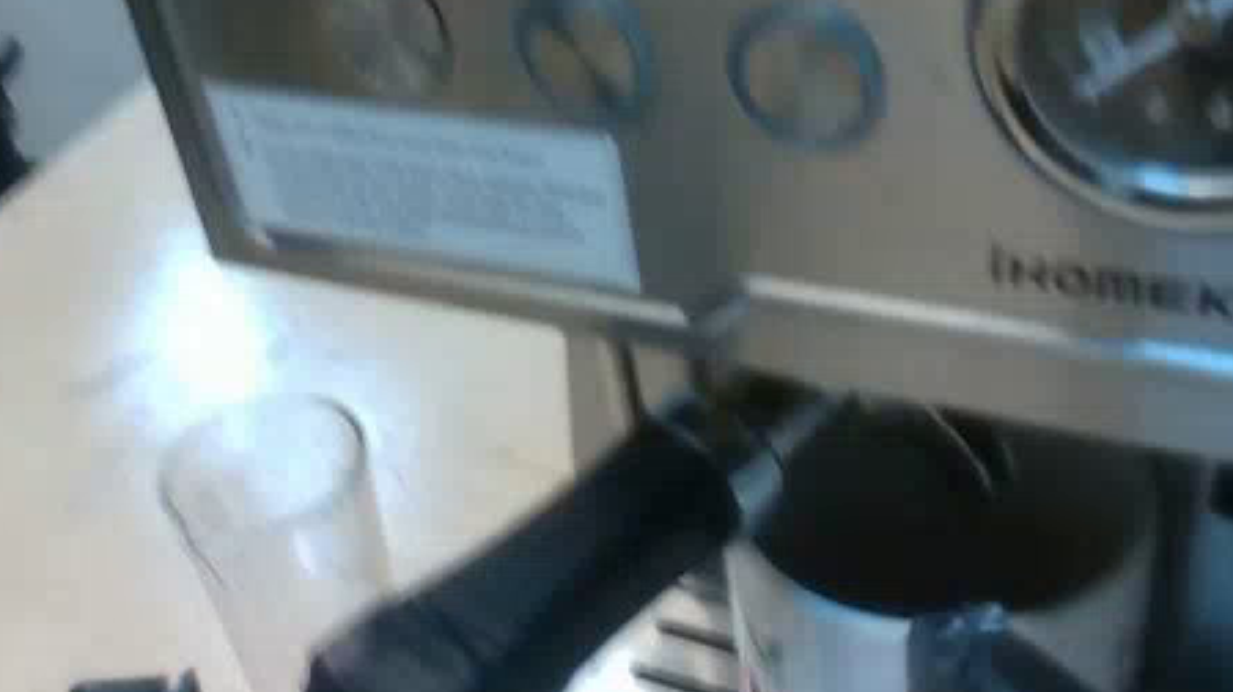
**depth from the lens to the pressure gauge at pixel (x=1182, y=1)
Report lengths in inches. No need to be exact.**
about 7 in

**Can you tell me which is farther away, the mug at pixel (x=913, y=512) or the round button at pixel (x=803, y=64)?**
the mug

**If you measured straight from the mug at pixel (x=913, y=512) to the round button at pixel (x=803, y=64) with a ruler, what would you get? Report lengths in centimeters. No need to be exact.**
about 13 cm

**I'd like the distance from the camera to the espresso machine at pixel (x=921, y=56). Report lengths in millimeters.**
about 196 mm

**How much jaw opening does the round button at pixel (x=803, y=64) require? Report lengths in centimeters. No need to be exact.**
about 2 cm

